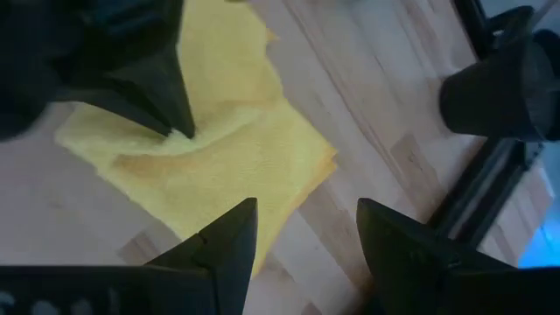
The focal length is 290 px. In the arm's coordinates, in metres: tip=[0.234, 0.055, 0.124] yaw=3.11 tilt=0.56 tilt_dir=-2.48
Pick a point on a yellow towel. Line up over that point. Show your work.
Yellow towel: pixel (257, 154)
Going straight down, the gripper lands at: (221, 179)
Gap right in the picture ≈ 0.033 m
Gap up in the picture ≈ 0.021 m
Picture right, in the arm's axes = (cos(yaw), sin(yaw)) = (cos(3.11), sin(3.11)) = (-1.000, 0.032)
Picture up, in the arm's axes = (-sin(yaw), cos(yaw)) = (-0.032, -1.000)
Move = gap right × picture right + gap up × picture up = 0.033 × (-1.000, 0.032) + 0.021 × (-0.032, -1.000) = (-0.034, -0.020) m
Goal = tip + move = (0.234, 0.055) + (-0.034, -0.020) = (0.200, 0.035) m
Distance to move = √((-0.034)² + (-0.020)²) = 0.039 m
Lined up to begin with (within 0.02 m)? 0.039 ≥ 0.02, so no
